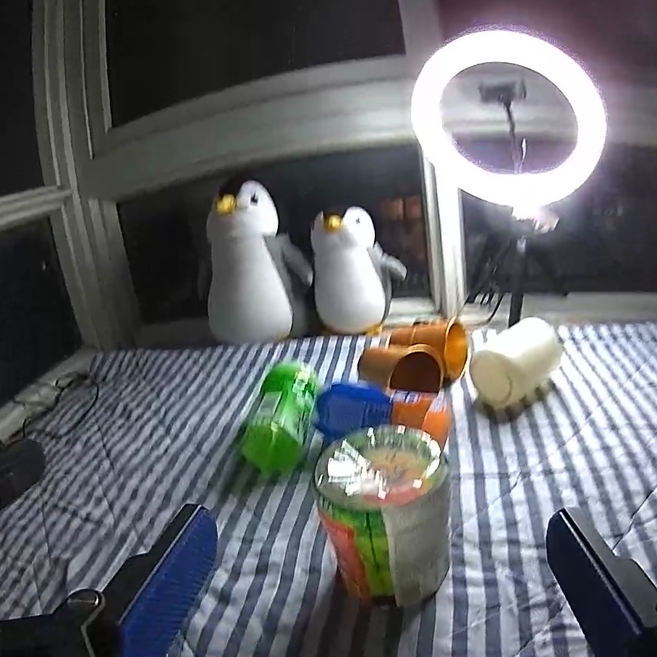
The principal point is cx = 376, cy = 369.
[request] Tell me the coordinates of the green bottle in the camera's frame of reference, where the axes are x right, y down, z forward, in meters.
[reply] (-0.096, 0.031, 0.423)
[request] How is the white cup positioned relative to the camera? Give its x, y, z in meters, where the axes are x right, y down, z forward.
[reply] (0.146, -0.024, 0.464)
